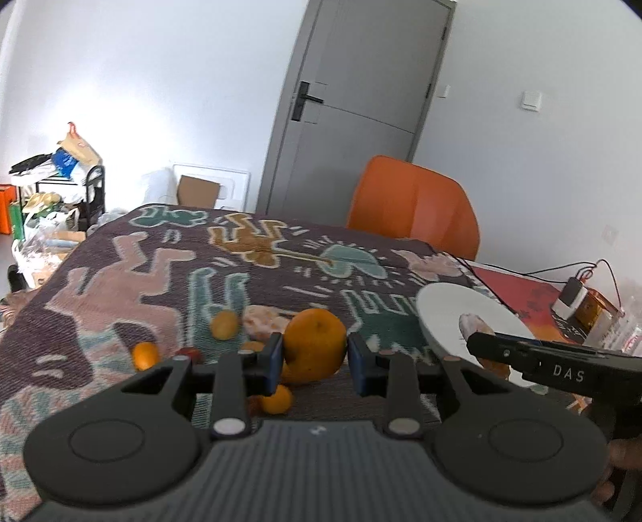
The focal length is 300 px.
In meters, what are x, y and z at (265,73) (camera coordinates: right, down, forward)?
(-0.285, -1.066, 1.367)

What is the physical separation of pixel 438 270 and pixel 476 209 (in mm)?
890

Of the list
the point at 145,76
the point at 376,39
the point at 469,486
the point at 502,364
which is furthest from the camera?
the point at 376,39

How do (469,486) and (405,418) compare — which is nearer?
(469,486)

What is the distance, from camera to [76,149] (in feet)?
3.882

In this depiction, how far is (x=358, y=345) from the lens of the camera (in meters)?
0.123

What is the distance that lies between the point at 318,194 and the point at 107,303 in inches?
64.17

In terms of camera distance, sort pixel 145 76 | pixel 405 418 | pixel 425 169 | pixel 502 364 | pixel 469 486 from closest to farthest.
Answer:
pixel 469 486 → pixel 405 418 → pixel 502 364 → pixel 425 169 → pixel 145 76

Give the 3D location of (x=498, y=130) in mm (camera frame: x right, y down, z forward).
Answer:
(819, -625, 1063)

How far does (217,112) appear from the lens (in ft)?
4.686

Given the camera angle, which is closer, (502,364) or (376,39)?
(502,364)

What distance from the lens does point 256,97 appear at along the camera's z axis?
1.430 metres

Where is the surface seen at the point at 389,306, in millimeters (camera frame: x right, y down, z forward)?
(97, 51, 392)

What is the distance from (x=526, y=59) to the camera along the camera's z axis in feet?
2.695

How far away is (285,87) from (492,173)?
115.4 centimetres

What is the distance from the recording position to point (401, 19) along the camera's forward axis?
127.8 centimetres

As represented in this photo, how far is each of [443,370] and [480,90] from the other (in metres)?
1.614

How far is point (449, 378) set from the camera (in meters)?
0.081

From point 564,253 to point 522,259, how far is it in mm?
201

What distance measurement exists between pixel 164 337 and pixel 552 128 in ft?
4.289

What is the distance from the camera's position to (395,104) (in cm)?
157.7

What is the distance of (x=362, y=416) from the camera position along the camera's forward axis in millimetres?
231
